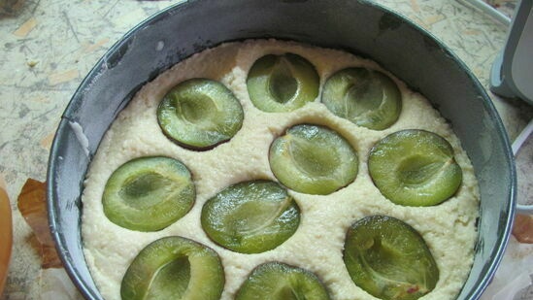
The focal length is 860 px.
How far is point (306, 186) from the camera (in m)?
0.437
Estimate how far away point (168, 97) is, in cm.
47.0
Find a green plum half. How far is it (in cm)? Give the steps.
Pixel: (250, 216)
Edges: (201, 221), (299, 212)
Size in the image = √((299 - 201)² + (221 - 212)²) = 98 px
Actual size ≈ 4.9 cm
Depth = focal length × actual size / size in the image = 860 × 4.9 / 98 = 43.0 cm
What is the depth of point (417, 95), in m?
0.476
